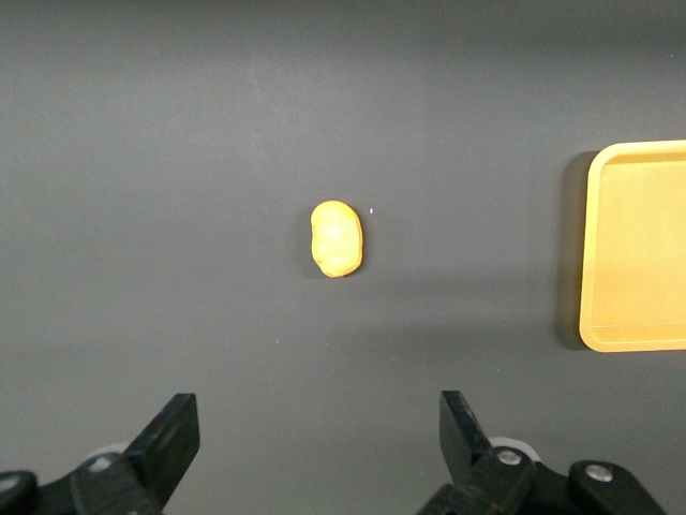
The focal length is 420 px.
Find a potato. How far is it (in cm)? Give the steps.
Location: (338, 238)
Edges: (336, 199), (338, 277)
Span in the image = sqrt((338 - 336)^2 + (277 - 199)^2) = 78 px
Actual span: about 9.4 cm
Depth = focal length * actual span / span in the image = 420 * 9.4 / 78 = 50.6 cm
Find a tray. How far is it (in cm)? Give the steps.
Location: (638, 247)
Edges: (632, 143), (632, 351)
Span in the image = 351 - 143 = 208 px
Actual span: about 26.3 cm
Depth = focal length * actual span / span in the image = 420 * 26.3 / 208 = 53.1 cm
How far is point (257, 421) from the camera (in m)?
0.596
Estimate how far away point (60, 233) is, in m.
0.551
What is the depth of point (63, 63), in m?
0.512
